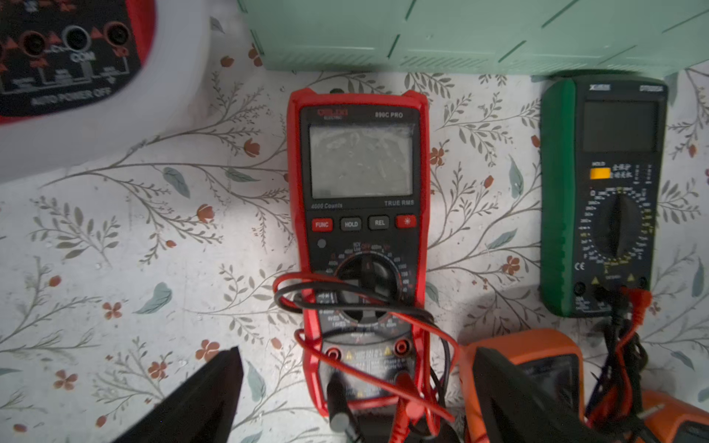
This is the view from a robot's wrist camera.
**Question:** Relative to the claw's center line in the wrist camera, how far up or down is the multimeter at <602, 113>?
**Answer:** up: 7.3 cm

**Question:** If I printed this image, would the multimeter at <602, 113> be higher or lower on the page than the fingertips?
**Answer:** higher

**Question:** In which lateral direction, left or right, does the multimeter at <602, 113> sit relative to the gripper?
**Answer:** right

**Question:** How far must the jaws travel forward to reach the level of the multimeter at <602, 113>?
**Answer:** 12.7 cm

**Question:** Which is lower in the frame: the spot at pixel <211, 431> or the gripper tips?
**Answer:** the spot at pixel <211, 431>

